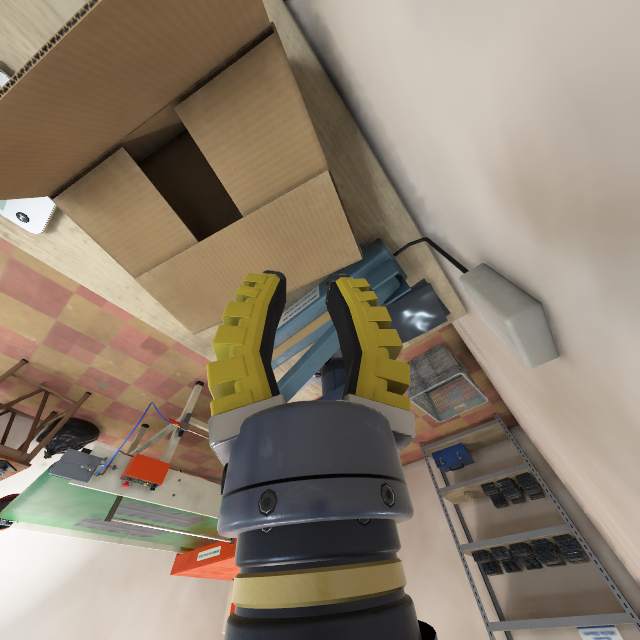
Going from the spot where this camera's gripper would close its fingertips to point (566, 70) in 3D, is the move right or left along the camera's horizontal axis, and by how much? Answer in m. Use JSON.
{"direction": "right", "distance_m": 0.085}

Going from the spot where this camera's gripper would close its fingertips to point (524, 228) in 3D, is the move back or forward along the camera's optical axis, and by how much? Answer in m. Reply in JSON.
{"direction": "forward", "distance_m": 0.031}

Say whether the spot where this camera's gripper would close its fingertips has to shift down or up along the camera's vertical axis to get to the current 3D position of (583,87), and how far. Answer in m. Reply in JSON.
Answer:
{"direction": "up", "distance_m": 0.066}

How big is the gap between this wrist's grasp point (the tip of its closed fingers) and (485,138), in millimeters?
135

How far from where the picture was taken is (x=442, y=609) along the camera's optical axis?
2.25m

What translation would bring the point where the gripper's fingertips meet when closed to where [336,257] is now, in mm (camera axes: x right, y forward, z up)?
(32, 249, 90)

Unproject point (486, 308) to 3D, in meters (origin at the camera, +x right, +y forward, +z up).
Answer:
(0.167, 0.239, 0.012)

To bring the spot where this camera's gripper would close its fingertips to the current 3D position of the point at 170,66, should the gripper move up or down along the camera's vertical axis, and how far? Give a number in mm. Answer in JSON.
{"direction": "up", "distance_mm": 218}

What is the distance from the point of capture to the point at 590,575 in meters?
1.86

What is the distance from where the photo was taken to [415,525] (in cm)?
275.6

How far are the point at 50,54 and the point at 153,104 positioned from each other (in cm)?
11.2

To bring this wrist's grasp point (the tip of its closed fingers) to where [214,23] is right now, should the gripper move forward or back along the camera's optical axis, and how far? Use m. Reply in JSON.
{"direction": "forward", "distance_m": 0.071}

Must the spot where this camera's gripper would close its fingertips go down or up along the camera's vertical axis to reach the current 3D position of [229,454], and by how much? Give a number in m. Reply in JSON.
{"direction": "down", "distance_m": 0.046}

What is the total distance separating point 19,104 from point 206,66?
0.509 ft

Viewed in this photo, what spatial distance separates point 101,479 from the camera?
1.27 meters

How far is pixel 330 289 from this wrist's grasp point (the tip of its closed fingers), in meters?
0.01

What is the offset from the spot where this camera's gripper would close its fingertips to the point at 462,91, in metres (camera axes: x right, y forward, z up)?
(0.080, 0.002, 0.112)

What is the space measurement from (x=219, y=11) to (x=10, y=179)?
0.851 feet

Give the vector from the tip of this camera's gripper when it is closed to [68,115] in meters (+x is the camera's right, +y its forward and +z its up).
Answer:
(-0.208, 0.082, 0.168)

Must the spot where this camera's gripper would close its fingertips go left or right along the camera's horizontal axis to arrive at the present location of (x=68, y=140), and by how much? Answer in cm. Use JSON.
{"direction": "left", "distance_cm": 23.8}
